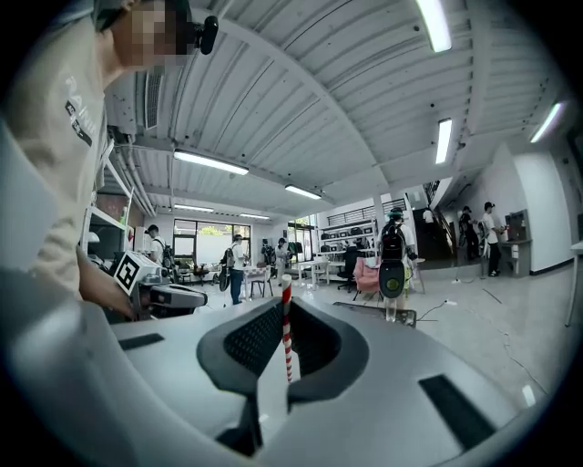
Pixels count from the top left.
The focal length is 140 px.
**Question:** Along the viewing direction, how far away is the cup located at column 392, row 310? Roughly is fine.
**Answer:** About 2ft from the camera.

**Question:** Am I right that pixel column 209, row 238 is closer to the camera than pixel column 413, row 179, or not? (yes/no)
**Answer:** no

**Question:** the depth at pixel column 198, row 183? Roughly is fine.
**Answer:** The camera is 10ft from pixel column 198, row 183.

